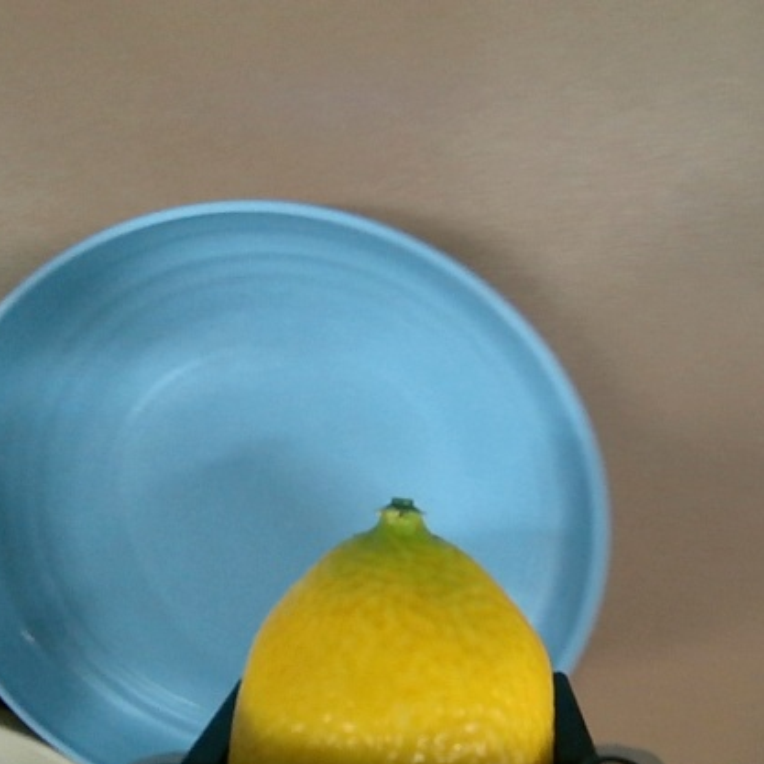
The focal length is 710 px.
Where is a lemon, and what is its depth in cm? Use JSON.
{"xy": [394, 715], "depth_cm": 10.3}
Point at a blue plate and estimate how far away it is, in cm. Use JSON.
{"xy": [207, 392], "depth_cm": 21.2}
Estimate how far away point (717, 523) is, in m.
0.239
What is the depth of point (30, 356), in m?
0.194
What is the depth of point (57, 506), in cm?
21.6
